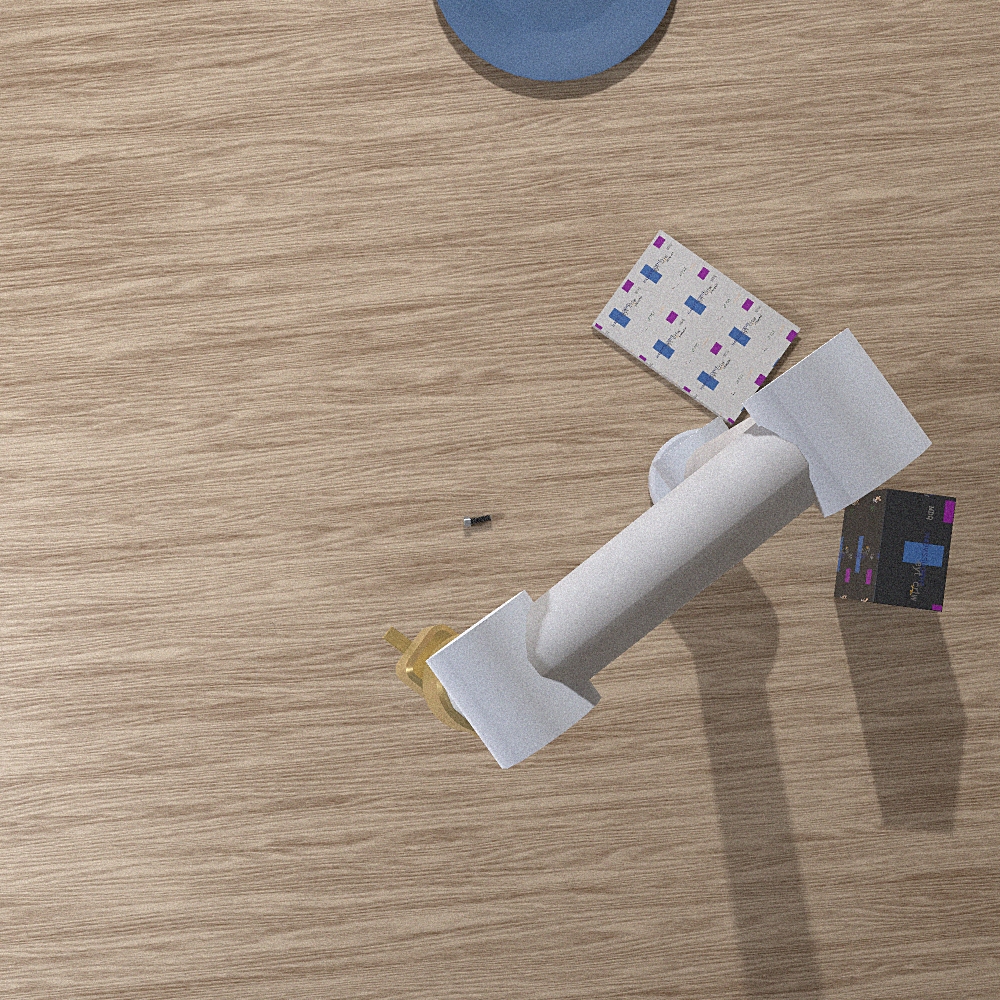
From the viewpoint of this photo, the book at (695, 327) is 1.64 metres away.
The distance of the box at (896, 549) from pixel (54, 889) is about 0.91 metres.
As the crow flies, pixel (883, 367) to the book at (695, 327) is 0.20 metres.
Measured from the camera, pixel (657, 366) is 1.64 metres away.
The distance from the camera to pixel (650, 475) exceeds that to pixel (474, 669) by 0.61 metres.
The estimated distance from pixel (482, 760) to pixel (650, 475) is 0.34 metres.
